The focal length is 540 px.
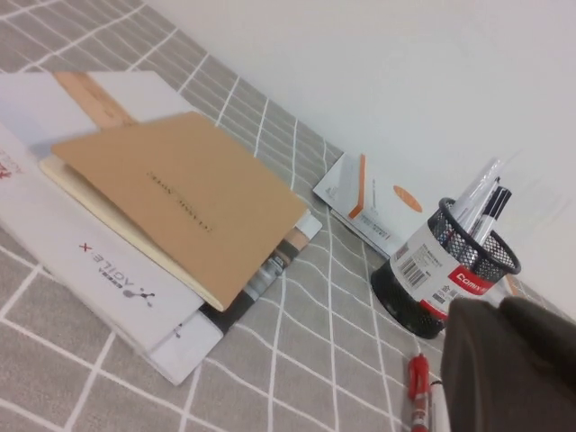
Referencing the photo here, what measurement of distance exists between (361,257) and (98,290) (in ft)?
0.982

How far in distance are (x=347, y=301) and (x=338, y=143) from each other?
1.236 ft

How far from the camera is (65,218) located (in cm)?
31.1

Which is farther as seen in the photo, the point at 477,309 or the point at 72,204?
the point at 72,204

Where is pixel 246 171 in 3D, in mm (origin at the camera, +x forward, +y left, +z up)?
(471, 31, 45)

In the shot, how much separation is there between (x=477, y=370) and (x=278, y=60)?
694mm

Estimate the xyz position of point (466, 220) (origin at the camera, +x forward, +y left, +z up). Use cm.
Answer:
(48.1, -16.2, 0.2)

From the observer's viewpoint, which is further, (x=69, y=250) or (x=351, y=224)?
(x=351, y=224)

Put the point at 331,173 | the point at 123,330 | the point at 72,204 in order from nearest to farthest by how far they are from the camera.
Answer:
the point at 123,330, the point at 72,204, the point at 331,173

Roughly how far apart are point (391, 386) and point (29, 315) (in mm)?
254

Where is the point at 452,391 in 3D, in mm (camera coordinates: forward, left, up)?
(113, -35, -35)

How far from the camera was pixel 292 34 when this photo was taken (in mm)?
714

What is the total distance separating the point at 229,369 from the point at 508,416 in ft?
0.848

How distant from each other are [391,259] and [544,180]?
391 mm

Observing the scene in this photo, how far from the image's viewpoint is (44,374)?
0.774ft

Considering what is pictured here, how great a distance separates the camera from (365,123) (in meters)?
0.763

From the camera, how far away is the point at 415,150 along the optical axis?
0.774 metres

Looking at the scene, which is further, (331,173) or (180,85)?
(331,173)

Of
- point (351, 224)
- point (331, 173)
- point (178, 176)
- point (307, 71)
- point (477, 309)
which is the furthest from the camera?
point (307, 71)

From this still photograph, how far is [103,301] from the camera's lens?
28.3 centimetres

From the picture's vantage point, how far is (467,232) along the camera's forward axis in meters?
0.475

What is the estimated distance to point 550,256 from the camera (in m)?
0.829

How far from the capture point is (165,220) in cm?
34.4
